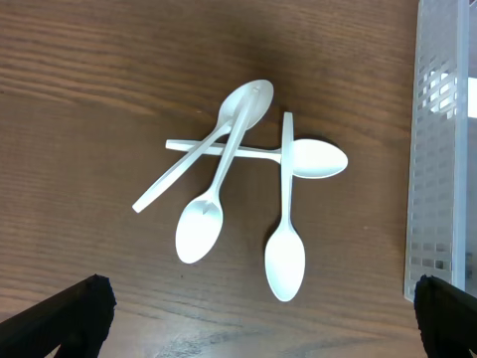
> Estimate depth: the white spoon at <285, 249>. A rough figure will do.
Roughly 285 millimeters.
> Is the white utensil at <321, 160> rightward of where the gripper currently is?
yes
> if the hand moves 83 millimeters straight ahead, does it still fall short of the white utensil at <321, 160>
yes
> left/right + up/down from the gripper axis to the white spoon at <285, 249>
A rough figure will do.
Move 23 millimeters right and 108 millimeters down.
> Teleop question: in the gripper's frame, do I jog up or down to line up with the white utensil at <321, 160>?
It's down in the gripper's frame.
